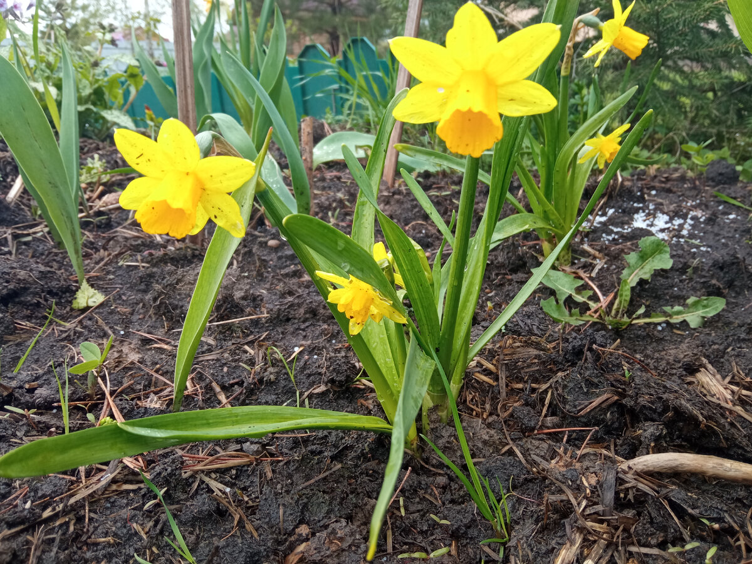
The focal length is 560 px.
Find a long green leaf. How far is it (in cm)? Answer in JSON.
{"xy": [210, 283], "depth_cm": 27.0}
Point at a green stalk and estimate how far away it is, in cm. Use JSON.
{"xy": [458, 268], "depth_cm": 28.4}
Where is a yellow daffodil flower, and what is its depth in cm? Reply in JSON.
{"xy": [181, 182], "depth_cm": 24.4}
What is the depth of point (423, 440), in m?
0.328
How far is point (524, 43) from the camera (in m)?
0.218
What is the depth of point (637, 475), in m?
0.292
